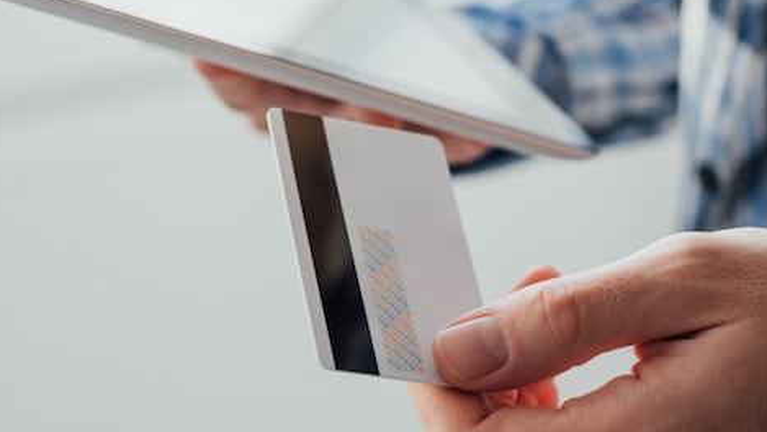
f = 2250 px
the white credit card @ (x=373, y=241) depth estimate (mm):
556
